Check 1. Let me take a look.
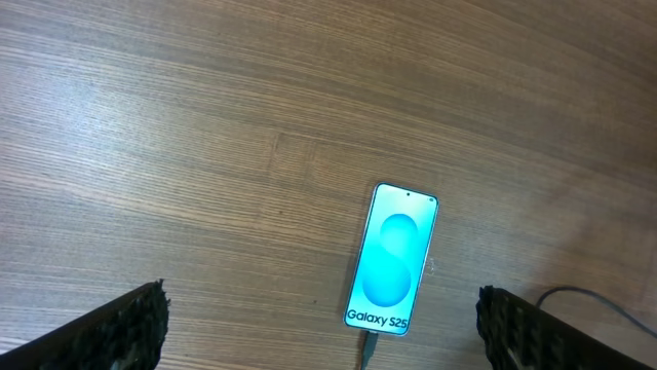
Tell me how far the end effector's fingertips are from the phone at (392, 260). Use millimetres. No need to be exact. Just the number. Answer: 250
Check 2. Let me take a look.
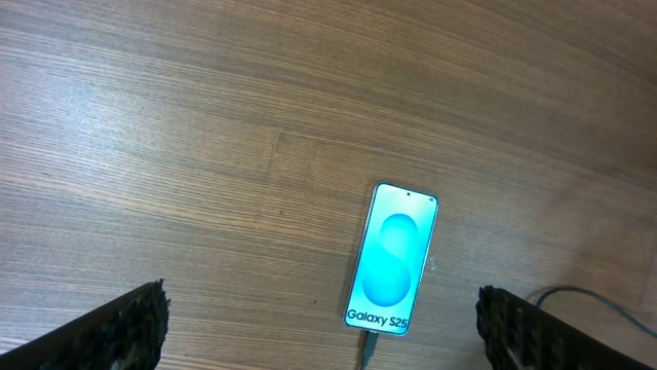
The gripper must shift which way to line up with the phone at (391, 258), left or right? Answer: right
